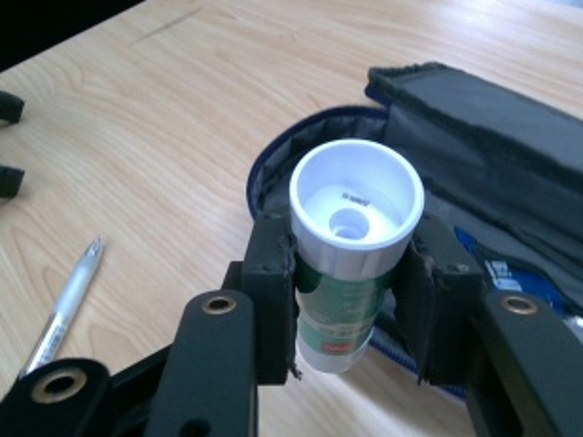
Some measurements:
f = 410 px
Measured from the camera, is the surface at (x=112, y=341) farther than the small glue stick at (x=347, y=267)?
Yes.
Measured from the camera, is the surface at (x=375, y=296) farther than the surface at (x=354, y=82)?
No.
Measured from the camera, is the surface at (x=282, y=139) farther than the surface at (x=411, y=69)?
No.
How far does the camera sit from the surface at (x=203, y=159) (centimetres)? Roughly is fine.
30 cm.
